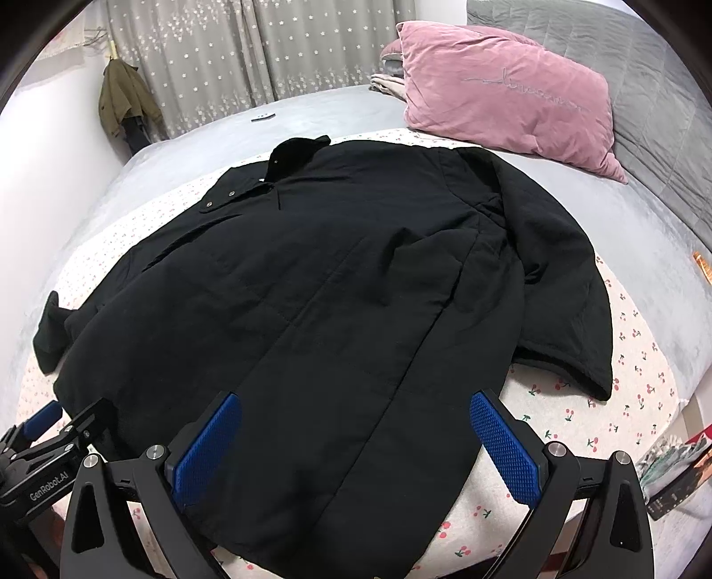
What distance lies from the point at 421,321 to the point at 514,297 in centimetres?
9.2

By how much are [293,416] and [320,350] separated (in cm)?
5.4

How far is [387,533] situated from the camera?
12.9 cm

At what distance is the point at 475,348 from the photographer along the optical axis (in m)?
0.206

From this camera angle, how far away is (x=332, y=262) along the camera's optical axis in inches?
8.94

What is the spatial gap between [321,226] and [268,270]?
5.9 cm

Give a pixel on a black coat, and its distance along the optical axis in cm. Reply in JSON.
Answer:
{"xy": [338, 312], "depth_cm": 22.1}

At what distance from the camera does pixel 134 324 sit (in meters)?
0.150

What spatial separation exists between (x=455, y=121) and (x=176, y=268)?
1.960ft

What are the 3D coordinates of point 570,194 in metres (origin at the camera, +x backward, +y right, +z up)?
(-0.369, 0.407, 0.218)

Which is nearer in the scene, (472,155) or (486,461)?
(486,461)

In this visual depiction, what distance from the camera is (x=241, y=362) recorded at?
190 millimetres

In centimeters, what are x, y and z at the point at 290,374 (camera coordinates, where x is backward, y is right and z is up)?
(-19.4, -4.8, -4.8)

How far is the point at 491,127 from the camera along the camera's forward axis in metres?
0.443

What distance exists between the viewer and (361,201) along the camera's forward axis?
34.7 cm

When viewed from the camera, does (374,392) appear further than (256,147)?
No

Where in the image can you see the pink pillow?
[503,93]

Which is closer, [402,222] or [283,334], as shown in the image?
[283,334]

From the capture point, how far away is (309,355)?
0.203 meters
